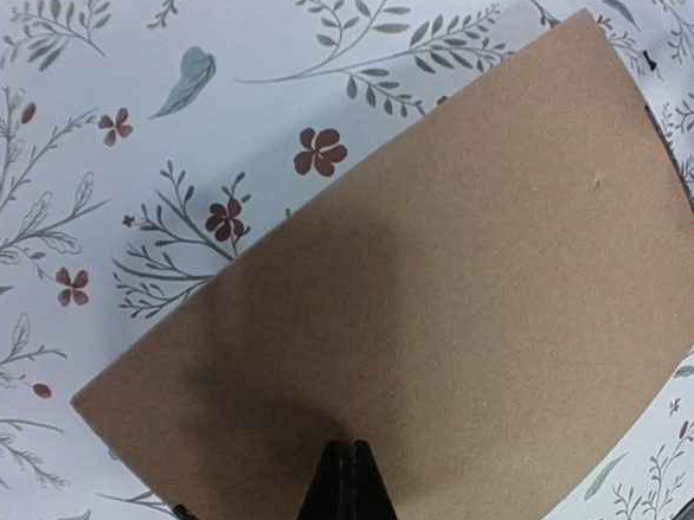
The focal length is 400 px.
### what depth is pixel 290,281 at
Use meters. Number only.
0.10

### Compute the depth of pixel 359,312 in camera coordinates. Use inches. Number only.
4

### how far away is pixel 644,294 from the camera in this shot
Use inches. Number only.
4

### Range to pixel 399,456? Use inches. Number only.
4

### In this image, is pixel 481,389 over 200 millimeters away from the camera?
no

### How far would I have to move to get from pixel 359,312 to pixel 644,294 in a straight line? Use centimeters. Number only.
10

